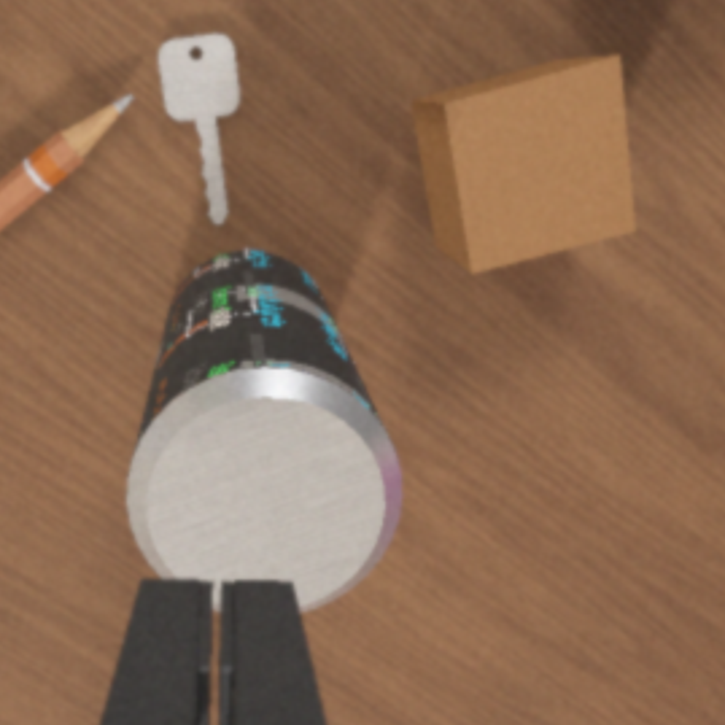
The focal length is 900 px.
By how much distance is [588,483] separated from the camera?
0.327m

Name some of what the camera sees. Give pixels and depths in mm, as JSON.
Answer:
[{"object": "cube", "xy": [526, 163], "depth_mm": 246}, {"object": "key", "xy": [203, 101], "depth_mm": 268}, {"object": "can", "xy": [260, 440], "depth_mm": 162}]

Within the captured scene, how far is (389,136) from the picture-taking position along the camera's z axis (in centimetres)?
28.3

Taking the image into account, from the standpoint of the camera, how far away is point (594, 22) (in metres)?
0.283

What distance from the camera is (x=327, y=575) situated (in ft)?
0.563

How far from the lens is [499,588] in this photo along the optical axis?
0.335 meters
